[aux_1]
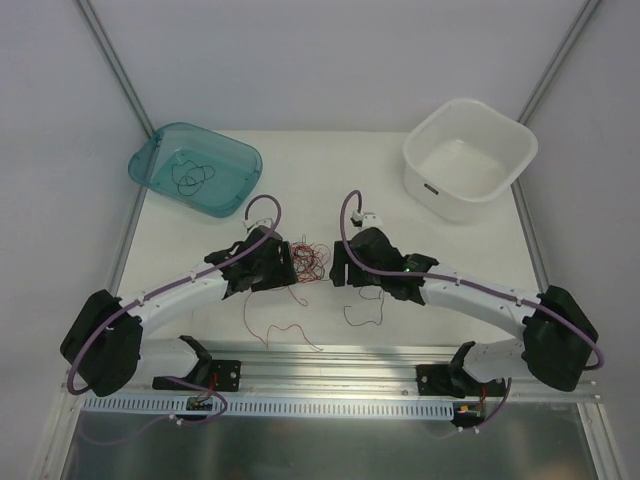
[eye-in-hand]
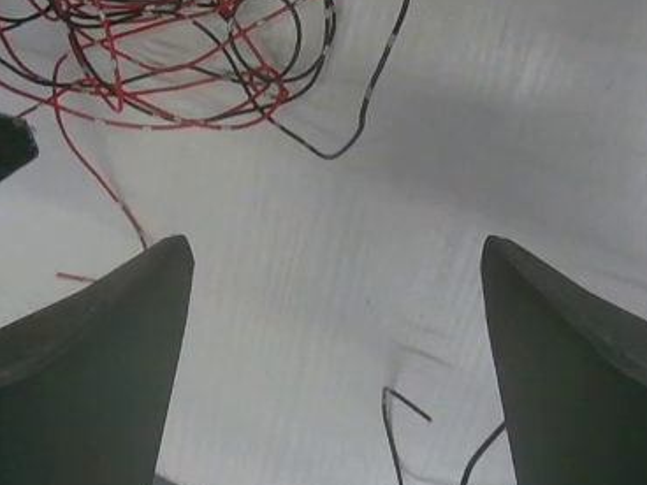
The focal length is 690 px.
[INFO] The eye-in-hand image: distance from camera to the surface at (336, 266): 24.0 centimetres
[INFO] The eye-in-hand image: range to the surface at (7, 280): 29.2 centimetres
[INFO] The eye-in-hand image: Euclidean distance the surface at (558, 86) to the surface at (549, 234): 4.6 centimetres
